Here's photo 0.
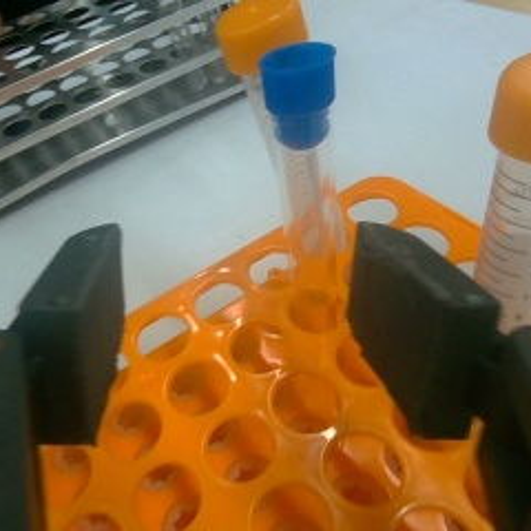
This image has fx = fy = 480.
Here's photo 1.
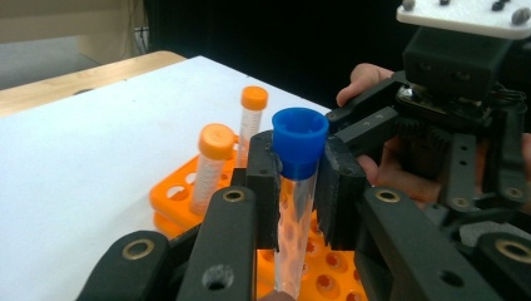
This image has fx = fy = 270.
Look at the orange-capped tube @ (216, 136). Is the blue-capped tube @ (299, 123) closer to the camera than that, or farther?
closer

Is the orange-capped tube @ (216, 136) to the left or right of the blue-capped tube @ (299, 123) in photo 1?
left

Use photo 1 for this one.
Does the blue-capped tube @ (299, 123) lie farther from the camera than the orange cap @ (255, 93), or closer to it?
closer

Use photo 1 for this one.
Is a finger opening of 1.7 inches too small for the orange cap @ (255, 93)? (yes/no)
no

